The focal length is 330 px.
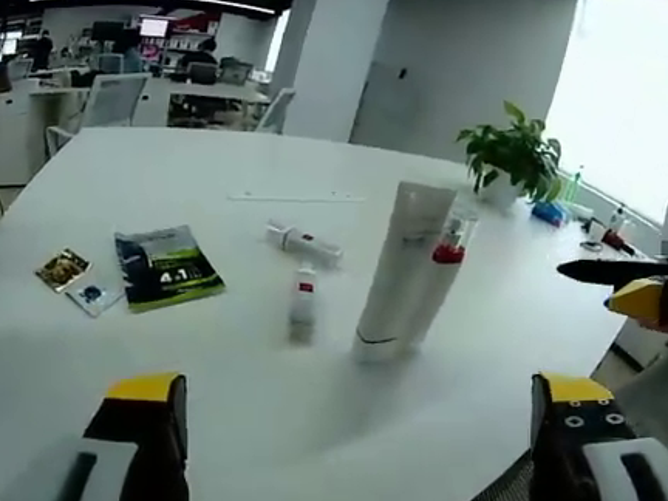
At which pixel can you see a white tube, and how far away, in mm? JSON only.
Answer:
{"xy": [402, 271], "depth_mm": 268}

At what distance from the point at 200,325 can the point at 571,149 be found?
2663 mm

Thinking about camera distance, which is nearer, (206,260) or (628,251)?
(206,260)

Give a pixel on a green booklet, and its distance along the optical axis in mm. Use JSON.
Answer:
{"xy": [166, 266], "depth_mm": 369}

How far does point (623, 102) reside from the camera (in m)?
1.46

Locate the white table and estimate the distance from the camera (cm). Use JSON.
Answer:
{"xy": [248, 432], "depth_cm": 22.7}

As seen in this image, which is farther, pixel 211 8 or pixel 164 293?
pixel 211 8

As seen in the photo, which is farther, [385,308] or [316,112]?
[316,112]

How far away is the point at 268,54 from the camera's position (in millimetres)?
5299

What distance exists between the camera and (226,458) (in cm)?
20.1

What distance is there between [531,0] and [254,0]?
17.381 ft

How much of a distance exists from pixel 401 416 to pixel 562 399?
0.23 meters

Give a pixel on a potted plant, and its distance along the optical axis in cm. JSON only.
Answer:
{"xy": [511, 153], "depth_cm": 90.5}

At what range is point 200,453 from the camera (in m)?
0.20

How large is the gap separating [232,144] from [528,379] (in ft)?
3.10

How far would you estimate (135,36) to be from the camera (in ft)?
11.72

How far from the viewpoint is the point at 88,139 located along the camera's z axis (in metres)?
0.72

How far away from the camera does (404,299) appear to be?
28.6cm

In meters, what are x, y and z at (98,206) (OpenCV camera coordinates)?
(-0.402, -0.066, 0.446)

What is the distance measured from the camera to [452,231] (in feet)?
0.93

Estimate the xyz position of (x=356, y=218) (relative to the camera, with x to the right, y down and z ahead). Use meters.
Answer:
(0.044, -0.062, 0.641)
